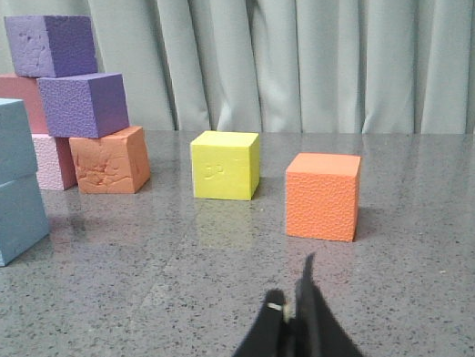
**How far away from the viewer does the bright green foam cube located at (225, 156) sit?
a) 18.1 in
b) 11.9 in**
a

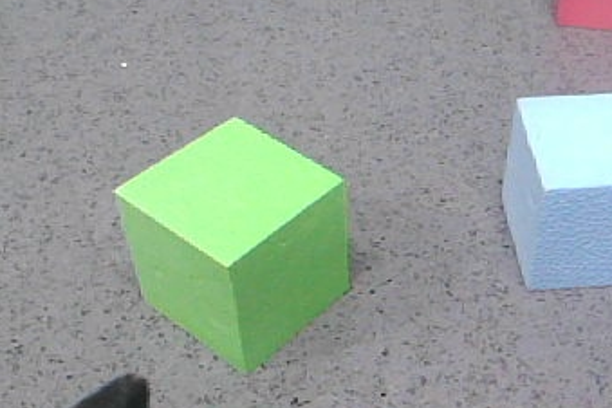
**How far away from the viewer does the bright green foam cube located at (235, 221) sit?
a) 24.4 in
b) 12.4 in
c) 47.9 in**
b

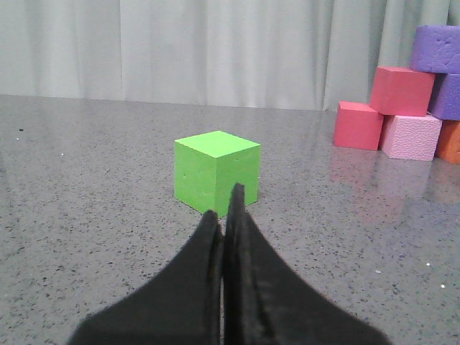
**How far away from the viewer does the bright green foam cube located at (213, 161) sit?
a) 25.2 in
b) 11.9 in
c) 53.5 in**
b

